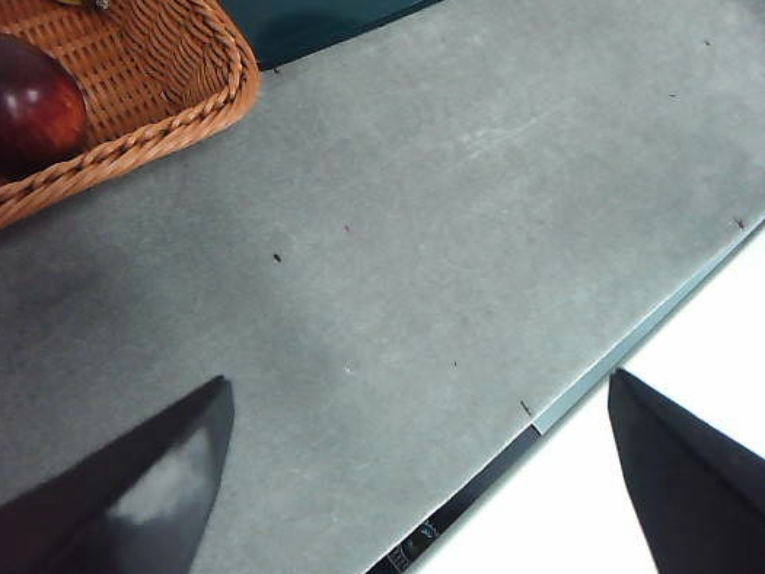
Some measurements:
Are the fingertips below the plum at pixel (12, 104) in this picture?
yes
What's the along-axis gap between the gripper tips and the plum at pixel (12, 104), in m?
roughly 0.176 meters
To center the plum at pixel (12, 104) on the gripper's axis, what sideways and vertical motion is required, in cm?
left: 17.4 centimeters; up: 2.4 centimeters
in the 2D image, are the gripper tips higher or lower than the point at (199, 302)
lower
